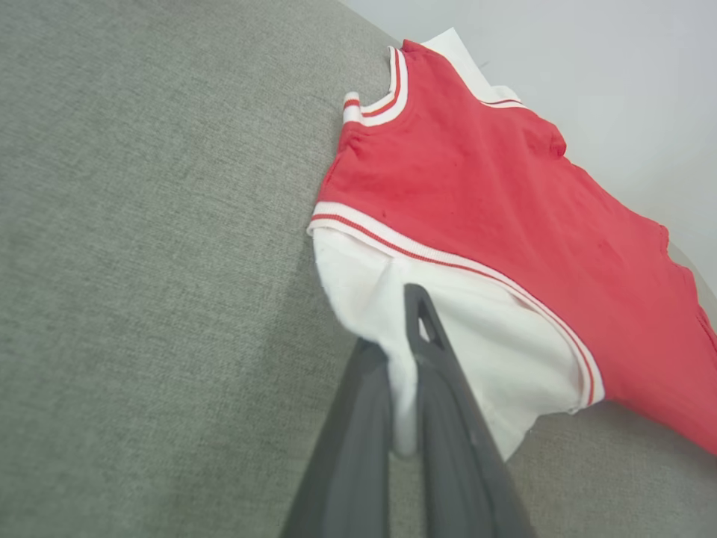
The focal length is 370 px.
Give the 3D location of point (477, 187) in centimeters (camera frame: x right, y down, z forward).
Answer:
(7.4, -5.1, 22.2)

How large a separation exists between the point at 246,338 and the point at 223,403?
22mm

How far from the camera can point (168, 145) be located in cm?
15.0

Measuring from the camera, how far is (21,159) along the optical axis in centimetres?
12.4

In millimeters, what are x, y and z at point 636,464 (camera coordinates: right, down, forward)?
(158, 112, 194)

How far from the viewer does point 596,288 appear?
24.2cm

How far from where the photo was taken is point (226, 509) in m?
0.107

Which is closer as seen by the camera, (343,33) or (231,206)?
(231,206)

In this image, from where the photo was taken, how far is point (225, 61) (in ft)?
0.622

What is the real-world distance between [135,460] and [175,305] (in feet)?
0.150

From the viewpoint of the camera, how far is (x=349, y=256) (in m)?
0.154

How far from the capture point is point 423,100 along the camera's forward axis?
264mm

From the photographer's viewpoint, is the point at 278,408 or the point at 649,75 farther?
the point at 649,75

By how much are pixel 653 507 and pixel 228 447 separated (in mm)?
226

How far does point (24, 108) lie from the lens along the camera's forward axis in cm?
13.2

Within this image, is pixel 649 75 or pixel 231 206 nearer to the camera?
pixel 231 206

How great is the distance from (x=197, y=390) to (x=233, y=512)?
3.6 cm
